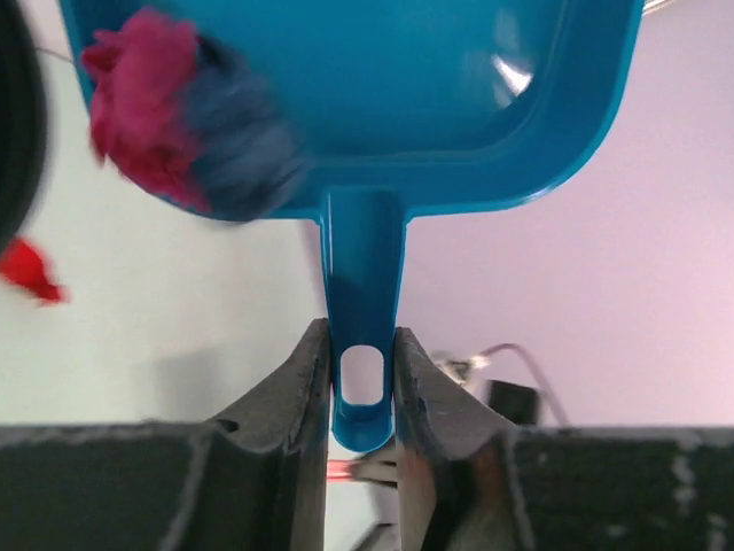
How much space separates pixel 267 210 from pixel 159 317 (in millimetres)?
503

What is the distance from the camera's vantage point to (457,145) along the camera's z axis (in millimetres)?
127

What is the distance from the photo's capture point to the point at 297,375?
0.100 meters

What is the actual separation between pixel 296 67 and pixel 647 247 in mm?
761

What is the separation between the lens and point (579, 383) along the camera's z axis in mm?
783

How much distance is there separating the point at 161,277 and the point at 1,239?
418 mm

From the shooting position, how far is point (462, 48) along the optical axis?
119 mm

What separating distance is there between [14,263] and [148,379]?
17.6 centimetres

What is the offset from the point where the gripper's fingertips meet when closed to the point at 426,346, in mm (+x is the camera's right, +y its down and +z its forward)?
(106, 109, 738)

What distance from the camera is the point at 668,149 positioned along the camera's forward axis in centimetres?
72.5

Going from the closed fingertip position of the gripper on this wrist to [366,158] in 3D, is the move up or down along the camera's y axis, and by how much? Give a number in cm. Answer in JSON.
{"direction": "up", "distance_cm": 4.9}

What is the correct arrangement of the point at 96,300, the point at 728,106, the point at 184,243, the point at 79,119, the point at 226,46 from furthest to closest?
the point at 728,106 > the point at 184,243 > the point at 79,119 > the point at 96,300 > the point at 226,46

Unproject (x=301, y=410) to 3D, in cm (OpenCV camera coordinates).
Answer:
(-1.1, 2.3, 8.3)

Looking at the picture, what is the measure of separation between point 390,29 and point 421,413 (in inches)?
3.52

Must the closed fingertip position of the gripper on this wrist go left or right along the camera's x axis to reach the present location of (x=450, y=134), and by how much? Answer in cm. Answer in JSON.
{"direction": "right", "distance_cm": 2.1}

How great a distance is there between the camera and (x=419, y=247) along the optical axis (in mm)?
889

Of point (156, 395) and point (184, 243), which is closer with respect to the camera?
point (156, 395)

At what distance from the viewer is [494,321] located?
0.837 metres

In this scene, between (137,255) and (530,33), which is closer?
(530,33)

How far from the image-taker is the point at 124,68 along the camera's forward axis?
0.100 meters

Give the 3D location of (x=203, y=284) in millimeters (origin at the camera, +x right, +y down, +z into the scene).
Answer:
(-213, 11, 646)

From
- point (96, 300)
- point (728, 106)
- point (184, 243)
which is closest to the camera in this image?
point (96, 300)

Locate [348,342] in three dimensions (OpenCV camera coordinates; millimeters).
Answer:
(-5, 18, 129)

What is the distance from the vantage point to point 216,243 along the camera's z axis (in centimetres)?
69.2

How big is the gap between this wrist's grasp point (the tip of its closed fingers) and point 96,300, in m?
0.445

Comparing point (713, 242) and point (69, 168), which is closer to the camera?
point (69, 168)
